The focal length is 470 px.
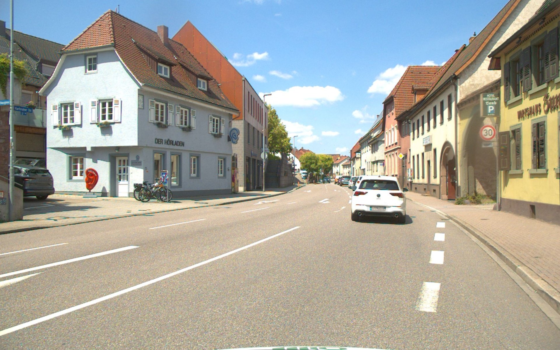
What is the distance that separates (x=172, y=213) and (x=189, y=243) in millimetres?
9664

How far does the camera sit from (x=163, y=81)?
2747cm

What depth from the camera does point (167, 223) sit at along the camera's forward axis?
1495 centimetres

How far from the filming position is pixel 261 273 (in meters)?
7.30

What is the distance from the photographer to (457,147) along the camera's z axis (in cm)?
2401

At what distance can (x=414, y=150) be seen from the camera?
3813 cm

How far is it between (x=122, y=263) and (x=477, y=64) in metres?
21.4

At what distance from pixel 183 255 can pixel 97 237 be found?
4049 mm

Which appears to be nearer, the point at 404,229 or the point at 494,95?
the point at 404,229

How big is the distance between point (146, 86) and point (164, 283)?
19.4 meters

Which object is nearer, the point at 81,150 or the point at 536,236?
the point at 536,236

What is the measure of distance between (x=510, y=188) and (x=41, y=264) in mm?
15780

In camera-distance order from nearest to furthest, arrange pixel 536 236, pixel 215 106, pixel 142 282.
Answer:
pixel 142 282 < pixel 536 236 < pixel 215 106

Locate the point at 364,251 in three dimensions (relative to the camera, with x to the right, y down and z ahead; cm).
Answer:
(160, 151, 945)

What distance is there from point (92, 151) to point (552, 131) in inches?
870

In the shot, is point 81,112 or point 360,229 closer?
point 360,229

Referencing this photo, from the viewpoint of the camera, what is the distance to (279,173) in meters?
54.4

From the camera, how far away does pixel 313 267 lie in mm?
7792

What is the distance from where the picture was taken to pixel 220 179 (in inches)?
1291

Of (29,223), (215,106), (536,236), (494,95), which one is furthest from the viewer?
(215,106)

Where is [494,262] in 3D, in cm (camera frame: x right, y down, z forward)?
(378, 155, 847)

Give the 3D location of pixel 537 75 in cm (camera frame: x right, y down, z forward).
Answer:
(822, -300, 1531)

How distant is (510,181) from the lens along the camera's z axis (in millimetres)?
17536
